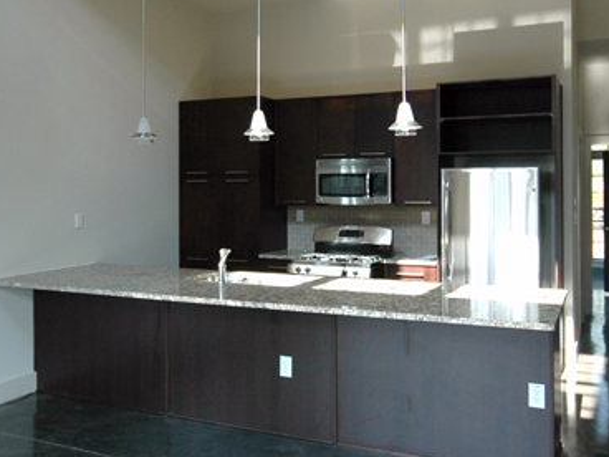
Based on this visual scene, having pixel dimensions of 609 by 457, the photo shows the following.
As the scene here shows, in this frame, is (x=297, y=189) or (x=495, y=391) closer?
(x=495, y=391)

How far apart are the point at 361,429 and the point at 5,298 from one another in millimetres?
2531

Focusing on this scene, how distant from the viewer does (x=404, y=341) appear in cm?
354

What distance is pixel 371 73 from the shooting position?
6.20 metres

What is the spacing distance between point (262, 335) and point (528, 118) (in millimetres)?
2922

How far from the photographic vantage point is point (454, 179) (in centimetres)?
539

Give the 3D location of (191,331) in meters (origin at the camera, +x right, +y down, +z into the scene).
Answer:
(-0.69, 0.62, 4.13)

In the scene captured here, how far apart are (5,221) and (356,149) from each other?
2889mm

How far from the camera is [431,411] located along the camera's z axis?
3506mm

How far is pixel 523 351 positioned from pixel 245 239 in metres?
3.26

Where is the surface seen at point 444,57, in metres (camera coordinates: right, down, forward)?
(1.23, -1.52, 5.84)

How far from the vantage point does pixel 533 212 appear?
5081 mm

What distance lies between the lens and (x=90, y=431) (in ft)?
13.2

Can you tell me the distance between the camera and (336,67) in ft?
20.8

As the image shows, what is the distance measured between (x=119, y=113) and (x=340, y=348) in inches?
116

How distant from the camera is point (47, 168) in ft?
15.7

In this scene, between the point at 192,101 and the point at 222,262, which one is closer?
the point at 222,262

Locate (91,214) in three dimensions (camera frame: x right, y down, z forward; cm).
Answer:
(-165, -12, 522)

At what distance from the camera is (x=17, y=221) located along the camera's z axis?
4.58 m

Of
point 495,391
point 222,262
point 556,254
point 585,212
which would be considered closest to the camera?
point 495,391

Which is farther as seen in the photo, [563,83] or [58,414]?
[563,83]

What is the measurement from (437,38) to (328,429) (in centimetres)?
363

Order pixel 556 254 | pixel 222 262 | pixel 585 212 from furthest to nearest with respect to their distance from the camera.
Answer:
pixel 585 212 → pixel 556 254 → pixel 222 262
